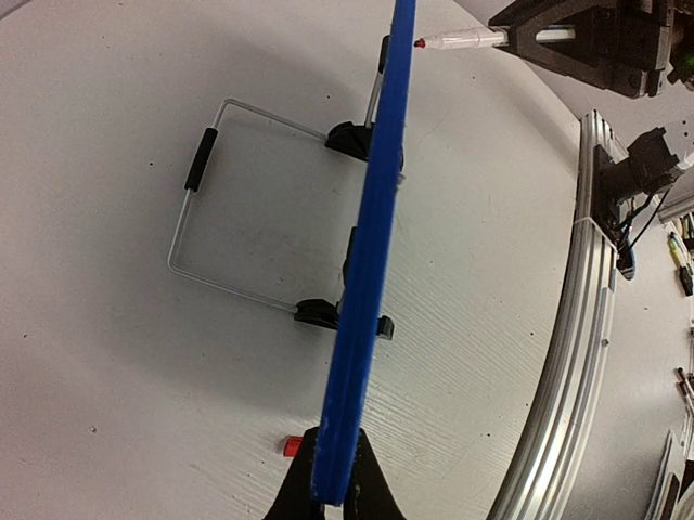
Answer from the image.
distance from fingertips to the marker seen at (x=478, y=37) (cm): 17.1
